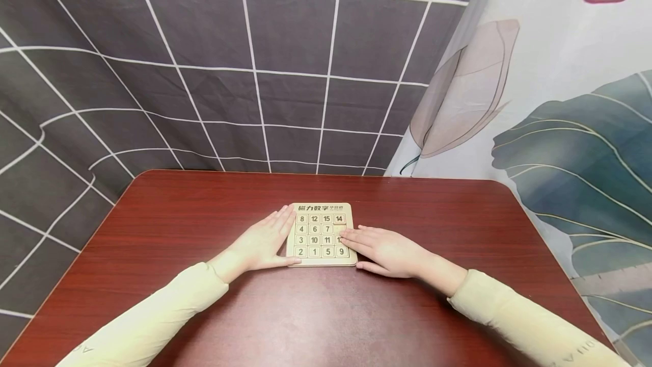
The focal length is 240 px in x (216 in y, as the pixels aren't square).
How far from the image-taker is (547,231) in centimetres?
55.1

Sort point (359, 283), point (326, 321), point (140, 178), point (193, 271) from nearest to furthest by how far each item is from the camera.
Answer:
point (193, 271), point (326, 321), point (359, 283), point (140, 178)

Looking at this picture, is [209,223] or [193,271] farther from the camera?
[209,223]

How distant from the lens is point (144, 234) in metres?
0.508

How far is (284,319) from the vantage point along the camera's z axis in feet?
1.382

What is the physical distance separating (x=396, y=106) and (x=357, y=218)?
28.2 centimetres

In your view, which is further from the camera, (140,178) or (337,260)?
(140,178)

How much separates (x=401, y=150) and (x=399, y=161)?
0.126 feet

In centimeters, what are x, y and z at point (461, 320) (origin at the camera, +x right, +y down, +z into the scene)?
(25.3, 27.7, 43.6)

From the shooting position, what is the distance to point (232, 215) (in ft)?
1.825

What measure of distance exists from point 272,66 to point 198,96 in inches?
6.12

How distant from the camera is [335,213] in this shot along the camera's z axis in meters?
0.561

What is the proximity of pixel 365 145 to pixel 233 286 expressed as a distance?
0.427 metres

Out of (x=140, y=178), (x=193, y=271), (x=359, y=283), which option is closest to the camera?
(x=193, y=271)

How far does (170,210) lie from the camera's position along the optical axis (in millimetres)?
545

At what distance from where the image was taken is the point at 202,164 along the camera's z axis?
24.98 inches

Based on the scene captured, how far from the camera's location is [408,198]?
62.3 cm

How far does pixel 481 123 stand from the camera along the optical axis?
0.495 m

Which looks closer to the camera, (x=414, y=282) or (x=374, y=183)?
(x=414, y=282)

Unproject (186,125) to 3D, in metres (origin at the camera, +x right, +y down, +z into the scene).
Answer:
(-0.291, -0.137, 0.511)

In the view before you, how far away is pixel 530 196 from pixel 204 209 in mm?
799

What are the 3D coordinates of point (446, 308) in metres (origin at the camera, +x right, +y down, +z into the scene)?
(0.233, 0.261, 0.449)

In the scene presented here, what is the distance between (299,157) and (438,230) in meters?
0.374
